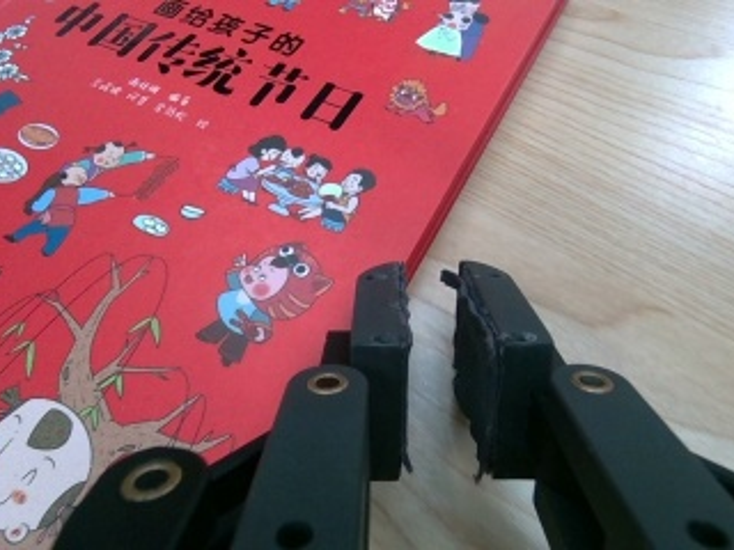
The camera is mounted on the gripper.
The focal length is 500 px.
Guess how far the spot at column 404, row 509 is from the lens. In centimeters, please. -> 9.7 cm
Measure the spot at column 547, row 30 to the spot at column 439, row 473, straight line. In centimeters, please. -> 13.8 cm
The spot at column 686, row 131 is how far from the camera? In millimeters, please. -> 136 mm
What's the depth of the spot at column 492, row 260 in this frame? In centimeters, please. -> 12.1 cm
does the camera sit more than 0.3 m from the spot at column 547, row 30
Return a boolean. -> false
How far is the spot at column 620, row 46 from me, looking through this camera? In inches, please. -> 6.1 in
